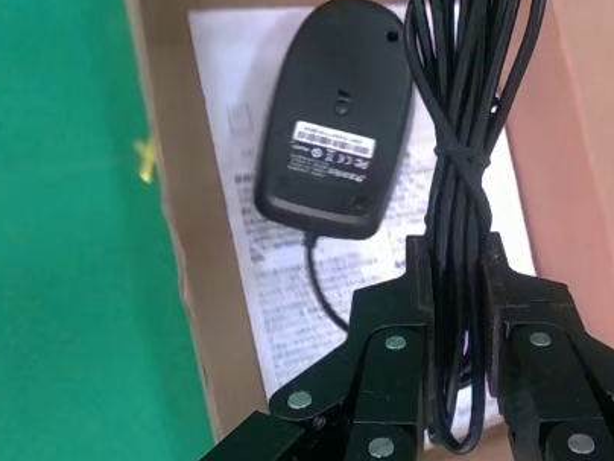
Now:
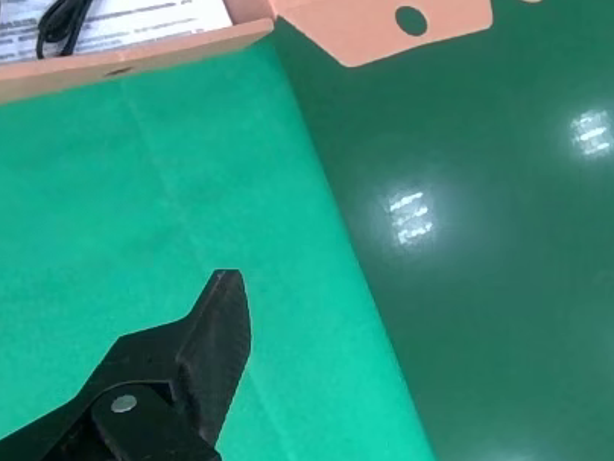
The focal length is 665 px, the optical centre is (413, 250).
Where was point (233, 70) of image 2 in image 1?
hidden
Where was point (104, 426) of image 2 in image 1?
on the gripper
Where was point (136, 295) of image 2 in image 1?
out of view
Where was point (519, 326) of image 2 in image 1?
out of view
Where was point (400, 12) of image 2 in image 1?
out of view
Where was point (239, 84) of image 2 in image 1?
out of view
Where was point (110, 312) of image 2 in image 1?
out of view
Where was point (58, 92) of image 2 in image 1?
out of view
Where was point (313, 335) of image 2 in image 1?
out of view
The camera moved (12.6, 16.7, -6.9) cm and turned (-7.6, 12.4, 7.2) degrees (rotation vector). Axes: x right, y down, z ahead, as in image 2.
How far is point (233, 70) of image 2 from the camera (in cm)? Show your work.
Same point in image 1: hidden, so can't triangulate
Depth ≈ 42.5 cm
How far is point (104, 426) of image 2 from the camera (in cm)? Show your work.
Same point in image 1: it moves with the camera, so can't triangulate
Depth ≈ 9.6 cm
